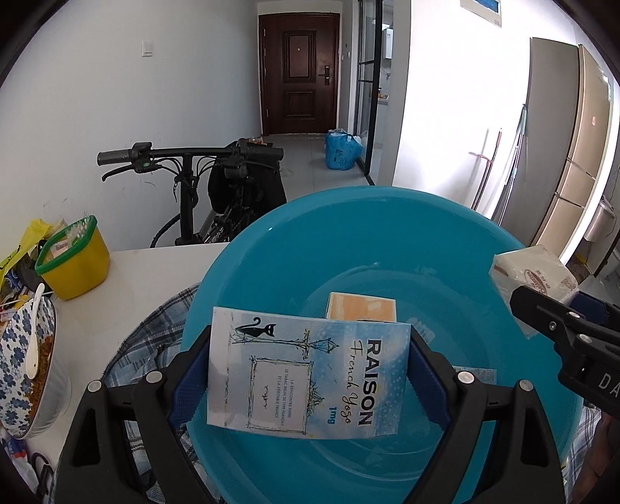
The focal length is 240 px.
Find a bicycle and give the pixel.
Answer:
[202, 175]

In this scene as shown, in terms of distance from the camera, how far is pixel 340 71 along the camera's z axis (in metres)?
2.70

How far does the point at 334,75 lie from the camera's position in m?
2.85

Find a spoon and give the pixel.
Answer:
(27,357)

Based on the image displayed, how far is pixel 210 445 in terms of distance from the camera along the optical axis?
0.273 ft

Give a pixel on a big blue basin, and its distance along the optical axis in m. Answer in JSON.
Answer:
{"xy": [271, 248], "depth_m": 0.207}

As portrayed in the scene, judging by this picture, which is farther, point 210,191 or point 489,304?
point 210,191

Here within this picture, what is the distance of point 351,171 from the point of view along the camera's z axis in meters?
2.40

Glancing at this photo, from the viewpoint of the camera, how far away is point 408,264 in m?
0.28

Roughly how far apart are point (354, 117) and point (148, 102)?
8.198 ft

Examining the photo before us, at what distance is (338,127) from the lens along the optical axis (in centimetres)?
331.2

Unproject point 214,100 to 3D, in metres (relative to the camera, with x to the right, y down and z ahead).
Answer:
(-0.764, -1.297, 1.490)

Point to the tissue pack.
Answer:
(531,271)

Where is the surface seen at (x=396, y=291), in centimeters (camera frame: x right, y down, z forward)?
(10.2, 3.5, 26.7)

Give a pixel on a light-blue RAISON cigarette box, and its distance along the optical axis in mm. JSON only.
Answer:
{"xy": [310, 372], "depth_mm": 88}

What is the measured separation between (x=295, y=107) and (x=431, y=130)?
9.523 feet

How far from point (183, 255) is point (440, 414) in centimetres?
36.6

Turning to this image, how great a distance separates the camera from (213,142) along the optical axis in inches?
64.24

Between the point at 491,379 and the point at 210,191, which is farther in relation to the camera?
the point at 210,191

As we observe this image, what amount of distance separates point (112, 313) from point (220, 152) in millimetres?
430

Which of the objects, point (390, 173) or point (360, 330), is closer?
point (360, 330)

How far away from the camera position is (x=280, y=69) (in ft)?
9.09
